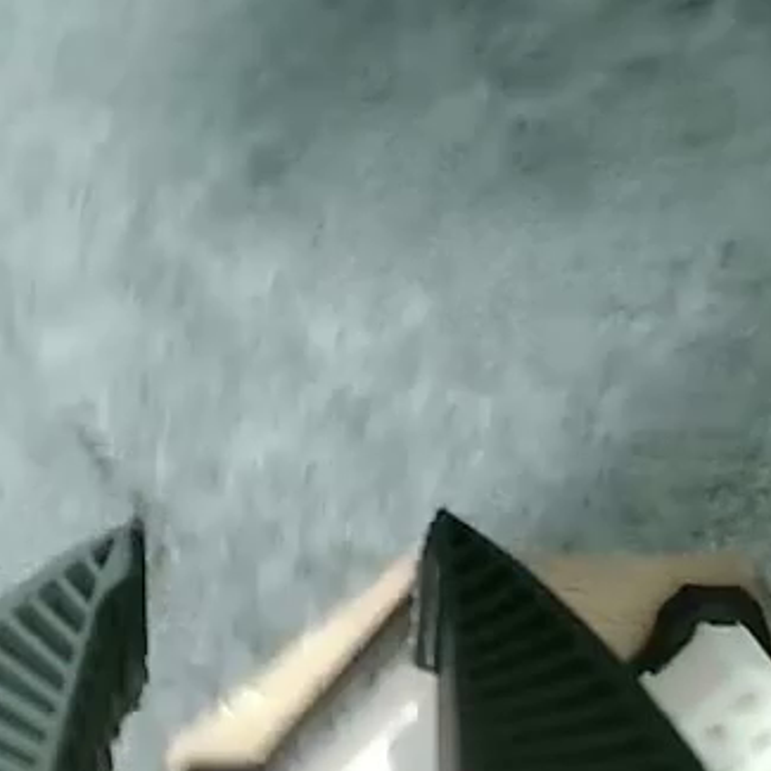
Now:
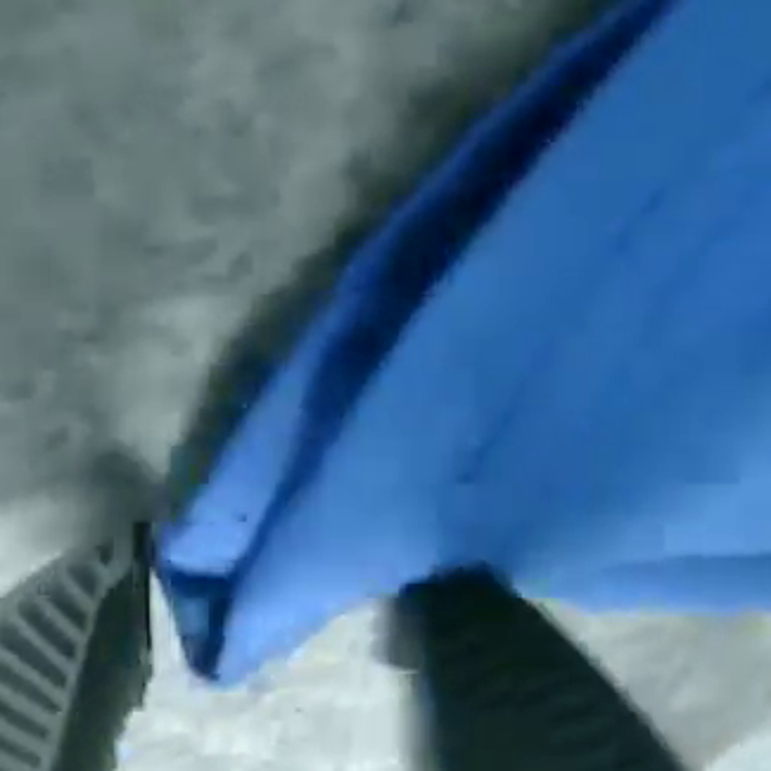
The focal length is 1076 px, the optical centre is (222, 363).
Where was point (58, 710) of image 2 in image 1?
on the gripper
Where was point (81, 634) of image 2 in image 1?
on the gripper
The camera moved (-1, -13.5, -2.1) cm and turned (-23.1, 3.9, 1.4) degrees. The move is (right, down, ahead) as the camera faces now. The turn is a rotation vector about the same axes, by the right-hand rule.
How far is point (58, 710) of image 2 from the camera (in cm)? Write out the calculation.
In image 1: it moves with the camera, so can't triangulate
Estimated depth ~ 9.7 cm
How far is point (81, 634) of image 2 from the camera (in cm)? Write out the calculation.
In image 1: it moves with the camera, so can't triangulate
Estimated depth ~ 10.8 cm
